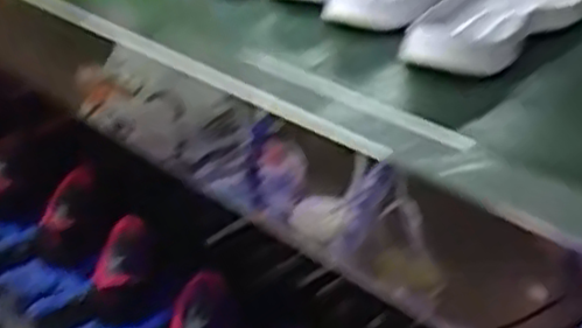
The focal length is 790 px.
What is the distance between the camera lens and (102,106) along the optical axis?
1.207 meters

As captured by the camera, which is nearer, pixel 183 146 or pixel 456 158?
pixel 456 158

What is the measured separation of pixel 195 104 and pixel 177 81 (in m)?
0.042

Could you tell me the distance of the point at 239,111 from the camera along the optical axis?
3.605 feet

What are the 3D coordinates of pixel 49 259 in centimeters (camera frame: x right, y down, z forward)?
(-28.8, 11.4, 92.9)

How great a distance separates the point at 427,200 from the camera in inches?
40.13

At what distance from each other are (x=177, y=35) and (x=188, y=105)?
0.433 metres

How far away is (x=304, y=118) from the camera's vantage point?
0.444 metres

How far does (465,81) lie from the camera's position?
531 mm

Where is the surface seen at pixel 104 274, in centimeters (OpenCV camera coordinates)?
(-20.0, 11.9, 83.7)

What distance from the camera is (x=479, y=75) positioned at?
0.528 m

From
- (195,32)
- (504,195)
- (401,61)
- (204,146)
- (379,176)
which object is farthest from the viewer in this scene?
(204,146)

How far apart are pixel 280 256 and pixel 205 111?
38.2 centimetres

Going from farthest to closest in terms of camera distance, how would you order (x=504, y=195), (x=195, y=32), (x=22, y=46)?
(x=22, y=46)
(x=195, y=32)
(x=504, y=195)

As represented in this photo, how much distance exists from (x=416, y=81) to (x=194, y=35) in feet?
0.833

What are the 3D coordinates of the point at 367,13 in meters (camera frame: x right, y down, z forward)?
(0.057, -0.113, 0.603)

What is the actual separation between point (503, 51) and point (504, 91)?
0.038m

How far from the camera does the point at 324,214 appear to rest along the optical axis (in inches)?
35.43

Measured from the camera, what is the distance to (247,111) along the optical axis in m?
1.084

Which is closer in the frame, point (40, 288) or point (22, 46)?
point (40, 288)

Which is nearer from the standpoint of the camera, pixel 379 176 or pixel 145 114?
pixel 379 176

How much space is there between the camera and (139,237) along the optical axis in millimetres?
857

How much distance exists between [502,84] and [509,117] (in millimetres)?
44
